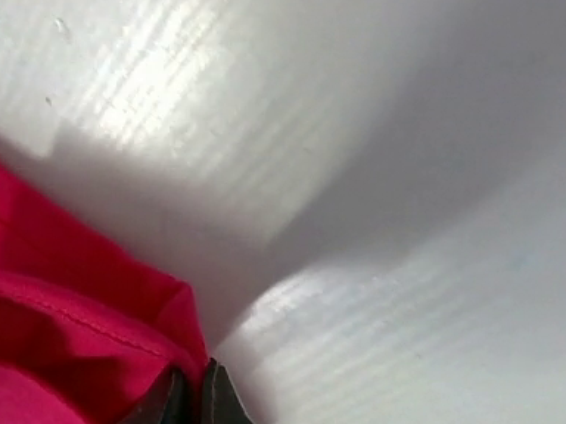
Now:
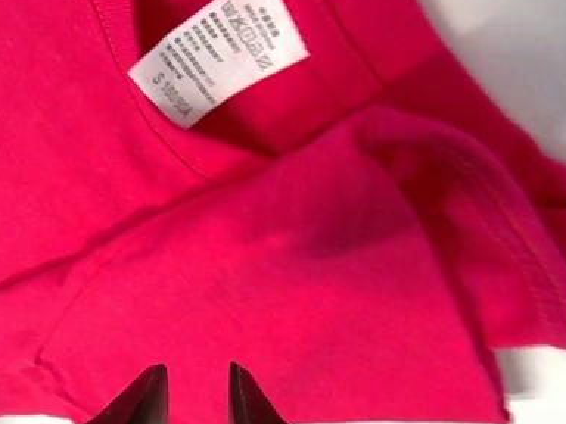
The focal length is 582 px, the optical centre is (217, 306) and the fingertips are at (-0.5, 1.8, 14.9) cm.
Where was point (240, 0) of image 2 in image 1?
out of view
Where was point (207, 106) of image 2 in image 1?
out of view
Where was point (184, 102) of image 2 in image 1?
out of view
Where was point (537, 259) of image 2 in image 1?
[163, 357]
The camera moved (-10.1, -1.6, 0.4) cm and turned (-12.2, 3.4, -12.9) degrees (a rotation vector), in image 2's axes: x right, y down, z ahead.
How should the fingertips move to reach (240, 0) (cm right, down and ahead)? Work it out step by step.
Same point in image 1: out of view, so can't triangulate
Depth ≈ 14.2 cm
Right of the camera = (x − centre x) × depth ÷ focal length = (240 − 217) × 14.2 ÷ 582 = 0.6 cm
Down from the camera = (y − centre y) × depth ÷ focal length = (0 − 306) × 14.2 ÷ 582 = -7.5 cm
Offset = (right, down, depth) − fingertips = (0.6, -7.5, 14.2) − (-0.5, 1.8, 14.9) = (1.1, -9.3, -0.7) cm
Between the fingers? no
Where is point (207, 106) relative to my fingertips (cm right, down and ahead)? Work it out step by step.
Same point in image 1: out of view, so can't triangulate
Depth ≈ 16.2 cm
Right of the camera = (x − centre x) × depth ÷ focal length = (207 − 217) × 16.2 ÷ 582 = -0.3 cm
Down from the camera = (y − centre y) × depth ÷ focal length = (106 − 306) × 16.2 ÷ 582 = -5.6 cm
Offset = (right, down, depth) − fingertips = (-0.3, -5.6, 16.2) − (-0.5, 1.8, 14.9) = (0.2, -7.4, 1.3) cm
Between the fingers? no
